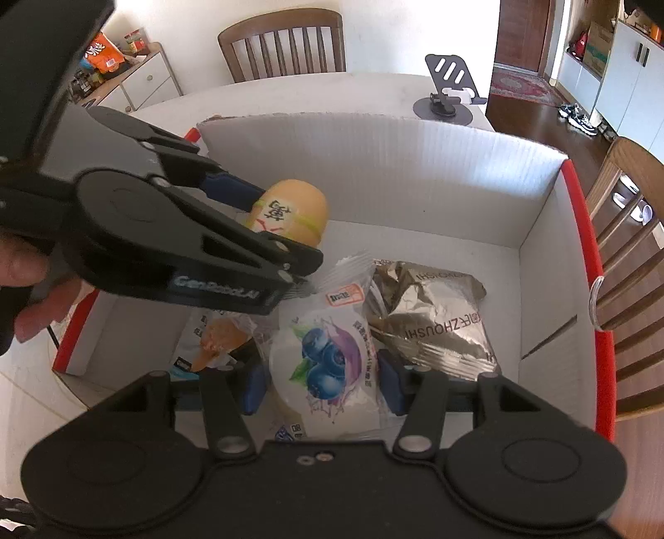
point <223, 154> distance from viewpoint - 23 cm.
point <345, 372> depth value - 12 cm.
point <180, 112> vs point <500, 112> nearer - Point <180, 112>.
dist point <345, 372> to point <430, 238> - 17 cm.
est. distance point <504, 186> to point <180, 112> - 54 cm.
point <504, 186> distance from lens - 19 cm.
